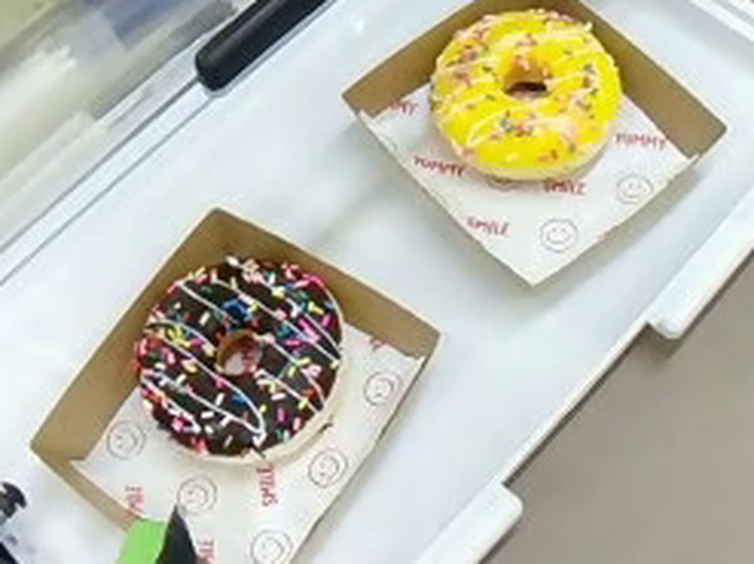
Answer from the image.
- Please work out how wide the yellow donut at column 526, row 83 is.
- 0.092 meters
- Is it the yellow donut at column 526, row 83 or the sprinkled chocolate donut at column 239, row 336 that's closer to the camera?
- the sprinkled chocolate donut
